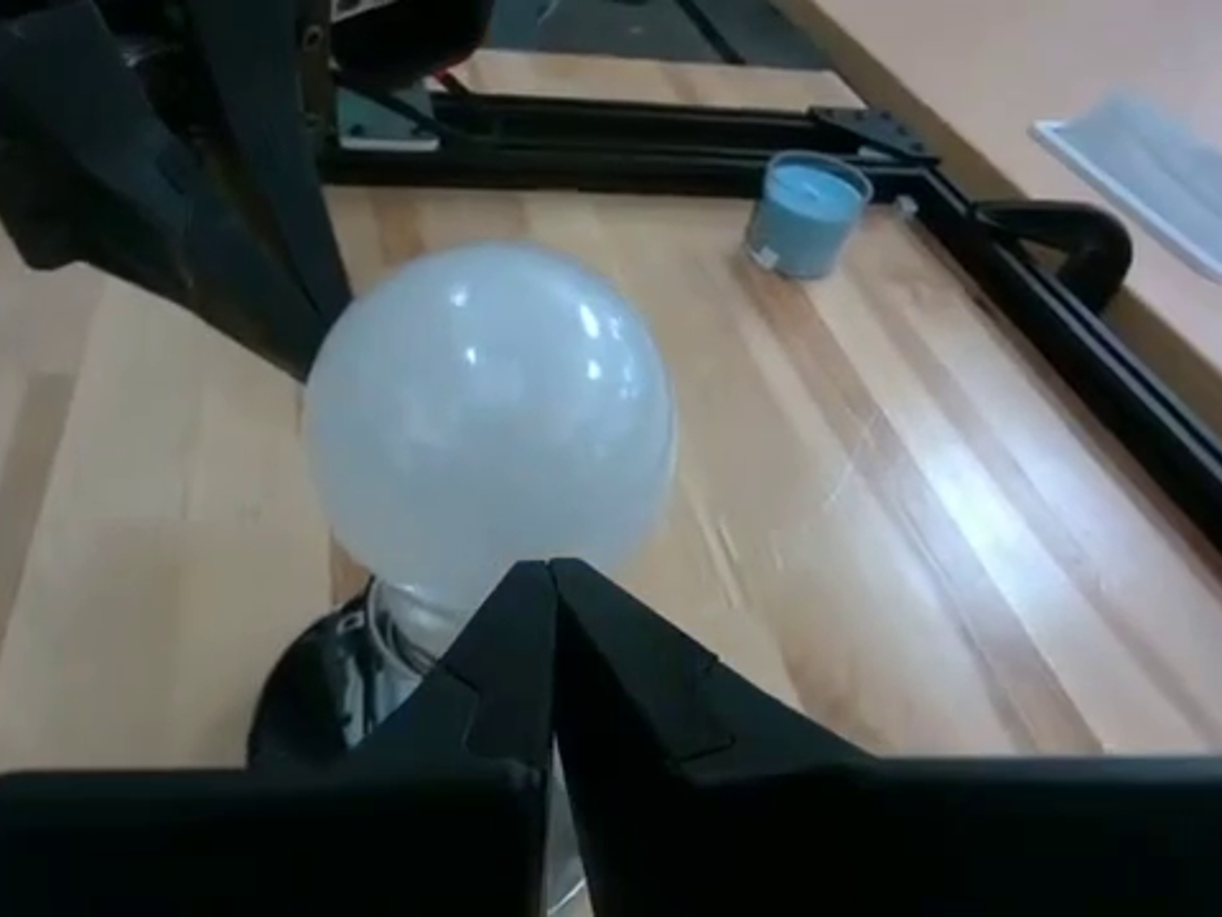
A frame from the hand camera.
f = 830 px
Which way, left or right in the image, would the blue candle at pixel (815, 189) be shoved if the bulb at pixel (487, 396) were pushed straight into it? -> right
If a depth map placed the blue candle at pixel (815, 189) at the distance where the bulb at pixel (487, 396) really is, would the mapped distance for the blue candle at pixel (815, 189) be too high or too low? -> too low
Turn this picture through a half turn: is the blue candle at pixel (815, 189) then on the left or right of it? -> left
